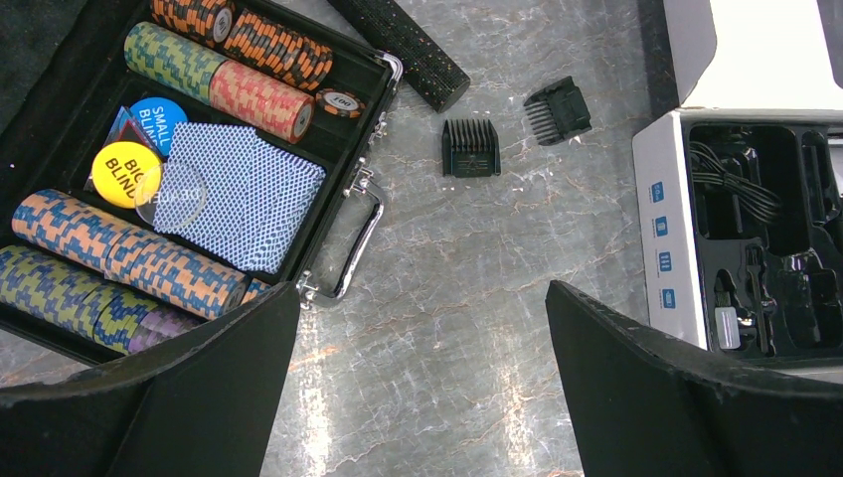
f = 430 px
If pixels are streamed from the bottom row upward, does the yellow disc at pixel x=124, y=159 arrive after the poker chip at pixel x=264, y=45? No.
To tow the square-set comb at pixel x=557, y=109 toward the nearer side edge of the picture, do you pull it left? No.
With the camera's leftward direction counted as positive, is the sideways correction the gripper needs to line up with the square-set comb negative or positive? Negative.
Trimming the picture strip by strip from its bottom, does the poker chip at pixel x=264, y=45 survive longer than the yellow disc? Yes.
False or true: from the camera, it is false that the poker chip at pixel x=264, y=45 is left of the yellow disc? True.
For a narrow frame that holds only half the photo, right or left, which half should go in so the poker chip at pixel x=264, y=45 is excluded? Right.
